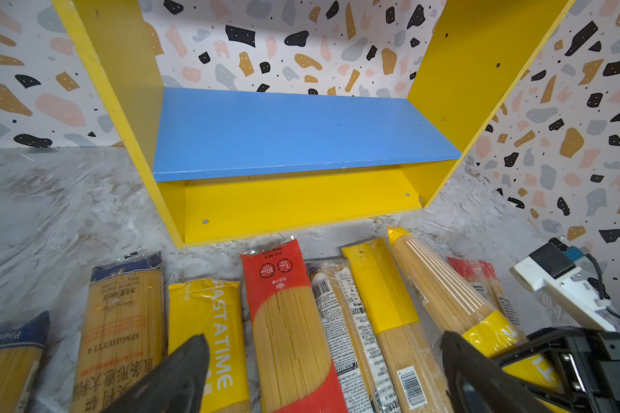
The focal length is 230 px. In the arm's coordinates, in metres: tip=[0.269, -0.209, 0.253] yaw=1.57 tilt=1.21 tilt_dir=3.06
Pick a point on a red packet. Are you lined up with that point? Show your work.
Red packet: at (286, 322)
Going straight down, the gripper lands at: (282, 412)
Offset right in the picture ~ -0.007 m
Offset up in the picture ~ 0.075 m
Picture right, in the arm's axes = (cos(yaw), sin(yaw)) = (cos(1.57), sin(1.57)) = (0.001, 1.000)
Picture up, in the arm's axes = (-sin(yaw), cos(yaw)) = (-1.000, 0.001)
Move = offset right * picture right + offset up * picture up = -0.007 * (0.001, 1.000) + 0.075 * (-1.000, 0.001) = (-0.075, -0.007) m
New position = tip + move = (0.269, -0.209) + (-0.075, -0.007) = (0.194, -0.216) m
Length of the move = sqrt((-0.075)**2 + (-0.007)**2) = 0.075 m
Lined up (within 0.02 m)? 0.075 >= 0.02, so no
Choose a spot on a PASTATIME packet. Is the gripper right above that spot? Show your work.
PASTATIME packet: at (210, 322)
Going straight down, the gripper lands at: (282, 412)
Offset right in the picture ~ -0.099 m
Offset up in the picture ~ 0.080 m
Picture right, in the arm's axes = (cos(yaw), sin(yaw)) = (cos(1.57), sin(1.57)) = (0.001, 1.000)
Picture up, in the arm's axes = (-sin(yaw), cos(yaw)) = (-1.000, 0.001)
Move = offset right * picture right + offset up * picture up = -0.099 * (0.001, 1.000) + 0.080 * (-1.000, 0.001) = (-0.080, -0.099) m
New position = tip + move = (0.269, -0.209) + (-0.080, -0.099) = (0.189, -0.308) m
Length of the move = sqrt((-0.080)**2 + (-0.099)**2) = 0.127 m
Lined up (within 0.02 m)? 0.127 >= 0.02, so no
